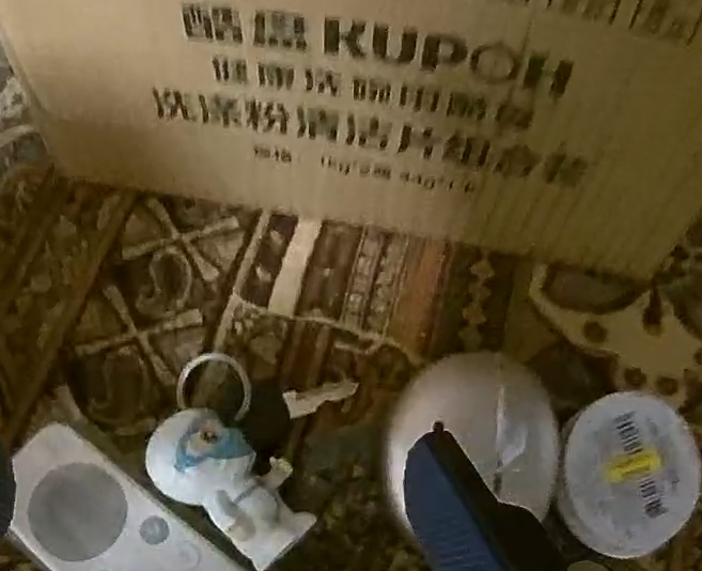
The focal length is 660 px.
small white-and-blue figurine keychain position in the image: (228,480)
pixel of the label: (627,468)
